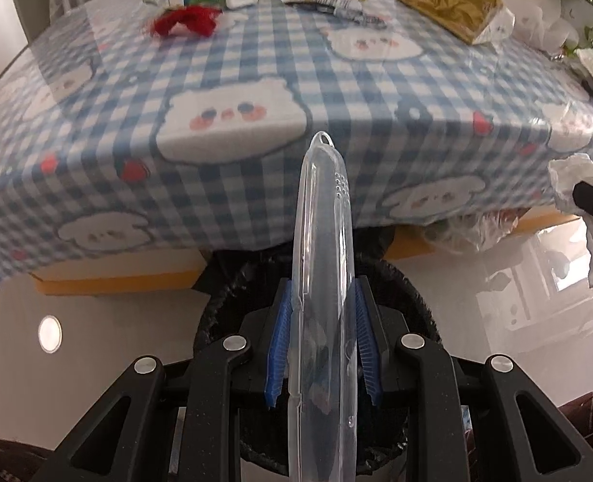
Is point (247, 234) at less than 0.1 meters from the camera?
no
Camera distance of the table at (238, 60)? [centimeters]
I'd say 21.0 centimeters.
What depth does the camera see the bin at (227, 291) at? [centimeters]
Roughly 33.3 centimeters from the viewpoint.
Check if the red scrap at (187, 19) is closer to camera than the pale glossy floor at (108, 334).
yes
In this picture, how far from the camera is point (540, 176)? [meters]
The depth is 0.263 meters.
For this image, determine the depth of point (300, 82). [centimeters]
It's 19.5 centimeters away.
